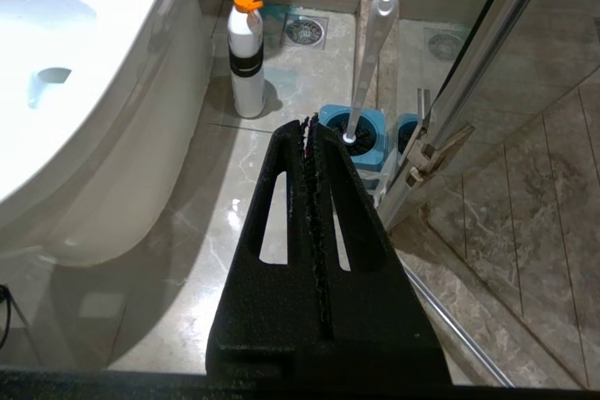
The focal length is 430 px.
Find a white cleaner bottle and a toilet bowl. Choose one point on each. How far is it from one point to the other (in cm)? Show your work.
White cleaner bottle: pixel (245, 19), depth ~ 66.5 cm
Toilet bowl: pixel (19, 42), depth ~ 62.0 cm
Difference across the image ~ 32.7 cm
Depth difference = 66.5 - 62.0 = 4.5 cm
Straight-line distance = sqrt(difference across the image**2 + depth difference**2) = sqrt(32.7**2 + 4.5**2) = 33.0 cm
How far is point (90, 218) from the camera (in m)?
0.589
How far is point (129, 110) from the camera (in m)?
0.489
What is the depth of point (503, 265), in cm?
68.9
